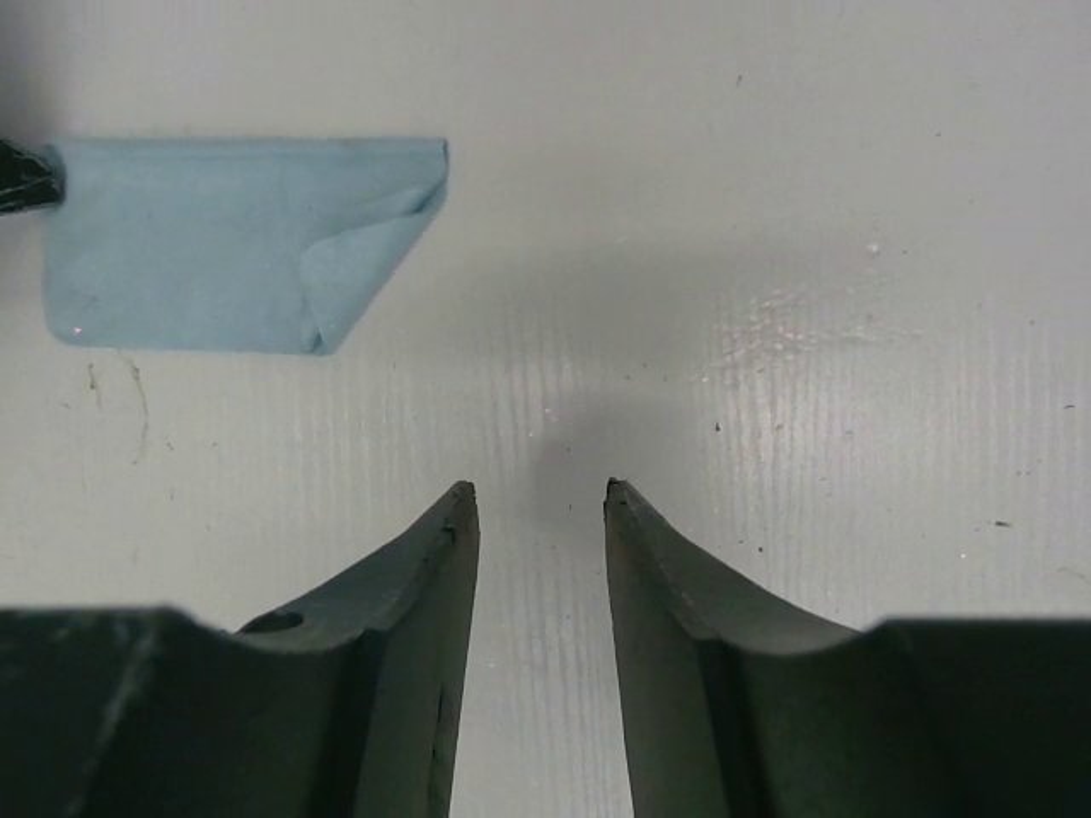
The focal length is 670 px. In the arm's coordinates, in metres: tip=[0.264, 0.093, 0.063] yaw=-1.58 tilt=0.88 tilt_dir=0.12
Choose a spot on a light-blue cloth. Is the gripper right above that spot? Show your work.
Light-blue cloth: at (244, 246)
Where the gripper would land: (572, 465)
Error right in the image ≈ -0.110 m
Error up in the image ≈ 0.073 m
Image right, in the arm's axes = (cos(yaw), sin(yaw)) = (cos(-1.58), sin(-1.58)) = (-0.009, -1.000)
Image up, in the arm's axes = (-sin(yaw), cos(yaw)) = (1.000, -0.009)
Move = error right × image right + error up × image up = -0.110 × (-0.009, -1.000) + 0.073 × (1.000, -0.009) = (0.074, 0.109) m
Target = tip + move = (0.264, 0.093) + (0.074, 0.109) = (0.338, 0.202) m
Distance to move = √(0.074² + 0.109²) = 0.132 m
Lined up (within 0.02 m)? 0.132 ≥ 0.02, so no
